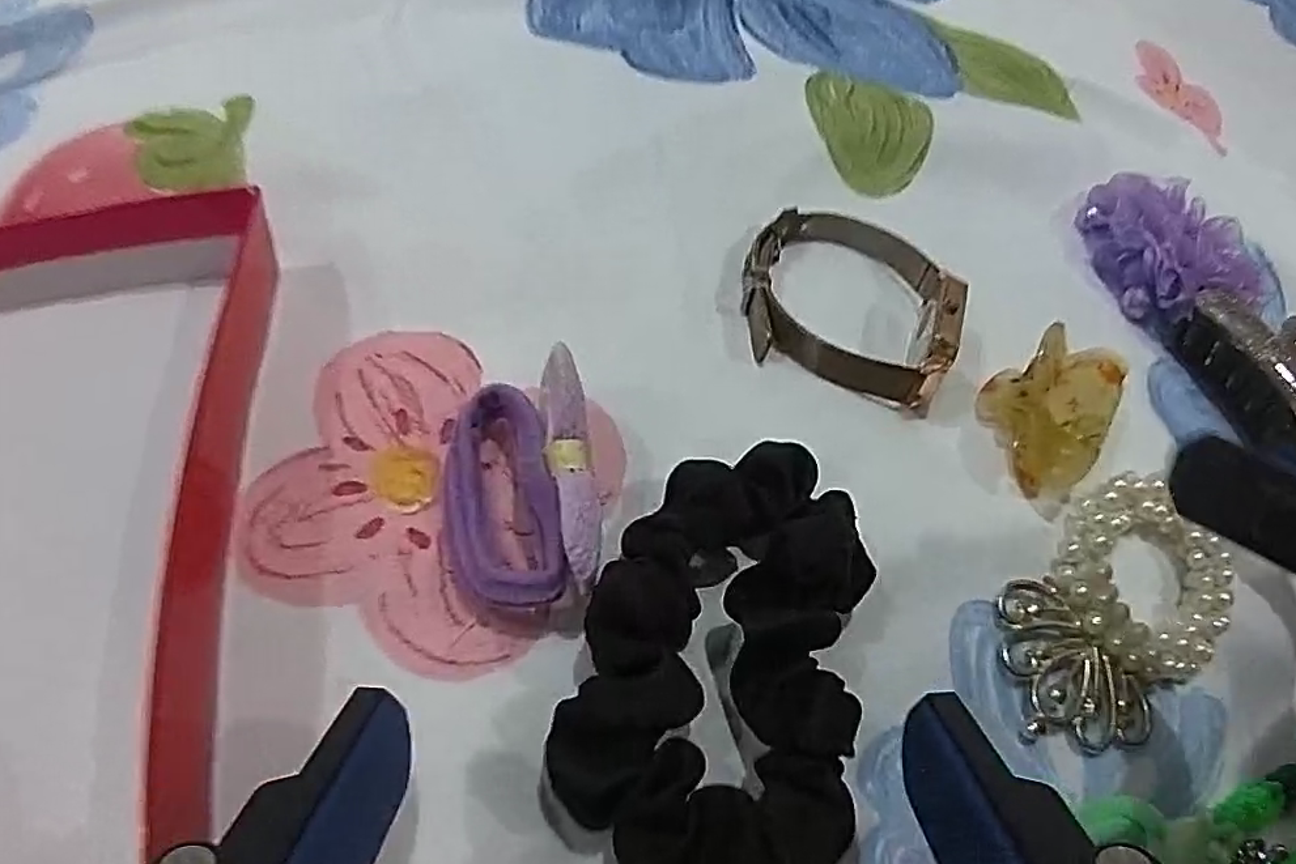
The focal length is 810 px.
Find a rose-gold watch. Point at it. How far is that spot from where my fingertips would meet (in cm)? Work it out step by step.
Where the fingertips would meet: at (654, 703), depth ≈ 13.1 cm
Rose-gold watch: at (906, 384), depth ≈ 19.3 cm
Ahead = object depth - fingertip depth = 19.3 - 13.1 = 6.2 cm
Right of the fingertips ≈ 6.3 cm
Down from the fingertips ≈ -6.2 cm
Distance = √(ahead² + right² + down²) = √(6.2² + 6.3² + (-6.2)²) = 10.8 cm
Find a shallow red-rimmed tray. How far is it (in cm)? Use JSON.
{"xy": [203, 237], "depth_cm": 17.4}
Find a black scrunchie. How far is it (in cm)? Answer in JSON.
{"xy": [616, 774], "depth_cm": 12.6}
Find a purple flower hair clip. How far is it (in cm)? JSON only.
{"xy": [1154, 243], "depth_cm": 23.9}
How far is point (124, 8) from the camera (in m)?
0.209
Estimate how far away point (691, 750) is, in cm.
13.2
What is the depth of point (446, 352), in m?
0.182
